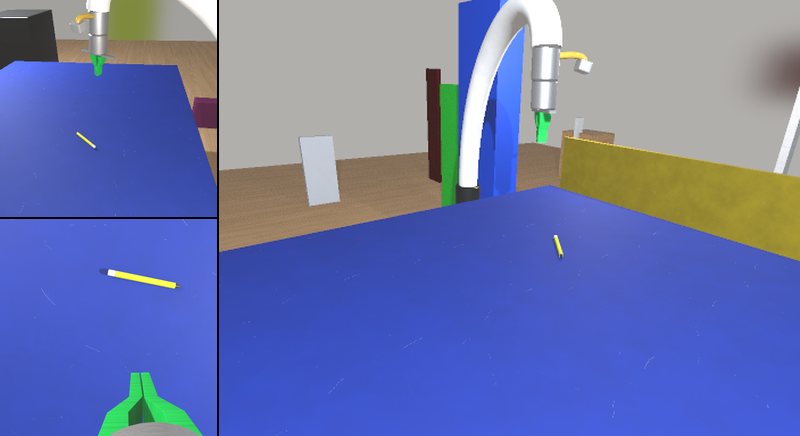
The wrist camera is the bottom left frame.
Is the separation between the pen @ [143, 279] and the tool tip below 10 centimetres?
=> no
